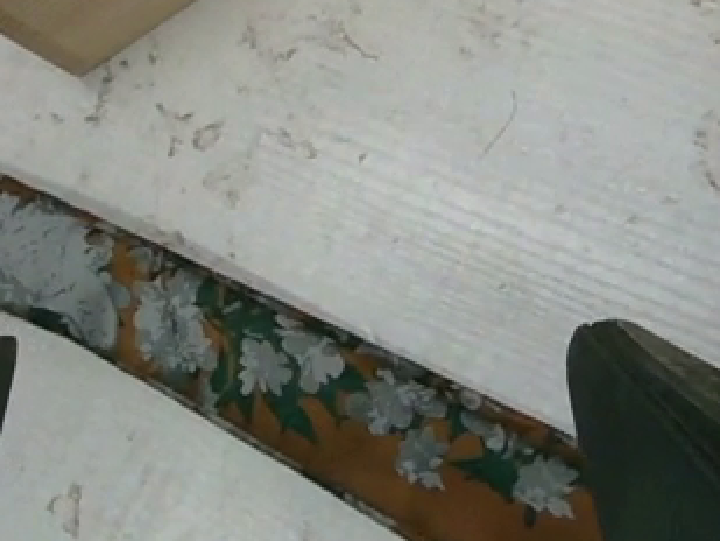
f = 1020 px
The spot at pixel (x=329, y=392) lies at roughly 25.0 cm from the camera.
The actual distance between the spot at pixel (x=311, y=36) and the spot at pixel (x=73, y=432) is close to 13.1 cm.
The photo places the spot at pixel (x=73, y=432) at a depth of 28.6 cm.
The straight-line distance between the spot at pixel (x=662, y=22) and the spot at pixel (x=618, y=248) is 5.9 cm.
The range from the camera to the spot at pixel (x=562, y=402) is 24.9 cm.
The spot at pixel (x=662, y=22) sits 25.5 cm from the camera.
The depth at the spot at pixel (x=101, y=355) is 27.8 cm.
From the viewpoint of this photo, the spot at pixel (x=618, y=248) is 25.0 cm away.
